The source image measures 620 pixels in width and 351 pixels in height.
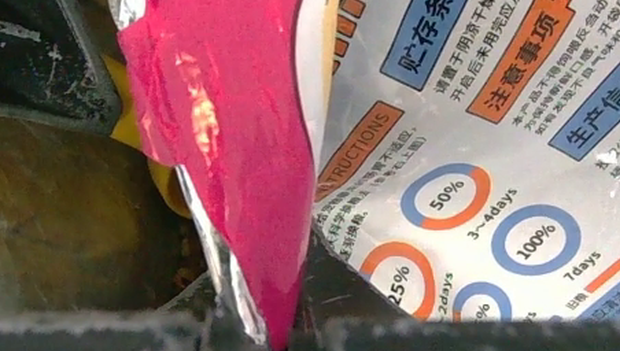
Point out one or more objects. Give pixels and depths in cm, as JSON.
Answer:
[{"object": "mouth open", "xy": [277, 287], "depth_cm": 9.0}]

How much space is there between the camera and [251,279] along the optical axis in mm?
83

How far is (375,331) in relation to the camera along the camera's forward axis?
0.115ft

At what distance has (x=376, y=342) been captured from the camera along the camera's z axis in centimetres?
3.4

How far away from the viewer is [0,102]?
0.521 feet

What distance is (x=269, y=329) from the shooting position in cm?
8.0

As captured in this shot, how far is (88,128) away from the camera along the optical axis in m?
0.178

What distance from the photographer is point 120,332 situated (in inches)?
1.36

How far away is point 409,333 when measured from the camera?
0.114ft
